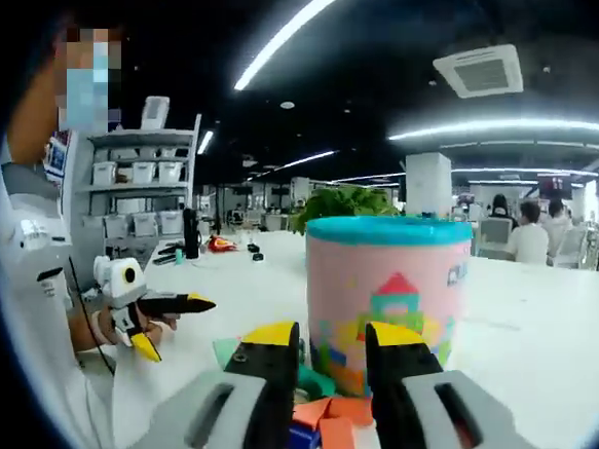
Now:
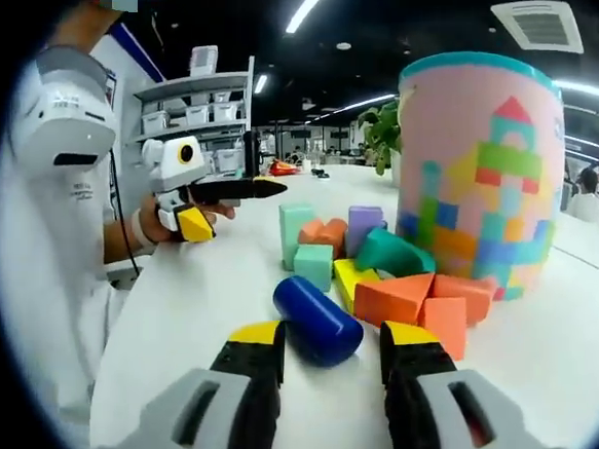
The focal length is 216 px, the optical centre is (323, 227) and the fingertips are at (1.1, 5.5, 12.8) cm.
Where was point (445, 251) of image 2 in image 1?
[341, 378]
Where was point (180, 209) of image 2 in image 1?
[132, 331]
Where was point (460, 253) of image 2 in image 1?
[352, 381]
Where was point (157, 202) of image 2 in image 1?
[113, 319]
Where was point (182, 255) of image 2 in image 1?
[138, 364]
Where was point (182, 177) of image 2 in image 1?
[129, 295]
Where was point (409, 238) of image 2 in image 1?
[316, 365]
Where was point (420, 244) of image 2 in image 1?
[324, 369]
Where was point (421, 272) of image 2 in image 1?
[321, 397]
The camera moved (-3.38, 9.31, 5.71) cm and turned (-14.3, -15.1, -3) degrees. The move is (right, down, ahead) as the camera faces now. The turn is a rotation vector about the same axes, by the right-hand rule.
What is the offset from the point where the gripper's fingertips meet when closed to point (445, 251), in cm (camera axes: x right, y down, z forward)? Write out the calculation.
Match in image 1: (341, 378)
Lens distortion: too large to triangulate
Estimated depth ≈ 15.4 cm
Right of the camera ≈ 9.8 cm
Down from the camera ≈ 2.0 cm
Offset = (right, down, depth) - fingertips = (9.8, 2.0, 15.4) - (1.1, 5.5, 12.8) = (8.7, -3.5, 2.6) cm
Is that point where the fingertips would close? no
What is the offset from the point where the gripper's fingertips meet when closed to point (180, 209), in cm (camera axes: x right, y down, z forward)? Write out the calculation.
Match in image 1: (132, 331)
Lens distortion: too large to triangulate
Estimated depth ≈ 18.1 cm
Right of the camera ≈ -14.4 cm
Down from the camera ≈ -1.8 cm
Offset = (right, down, depth) - fingertips = (-14.4, -1.8, 18.1) - (1.1, 5.5, 12.8) = (-15.5, -7.3, 5.3) cm
Is that point where the fingertips would close? no
